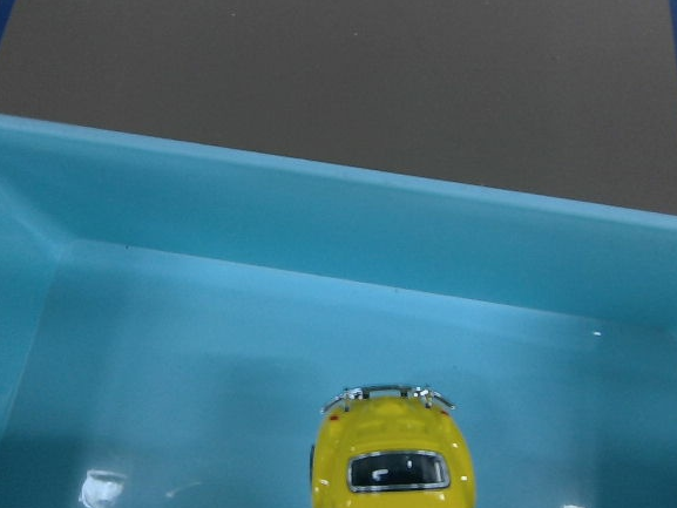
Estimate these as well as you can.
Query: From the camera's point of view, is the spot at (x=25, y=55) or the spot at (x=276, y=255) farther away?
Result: the spot at (x=25, y=55)
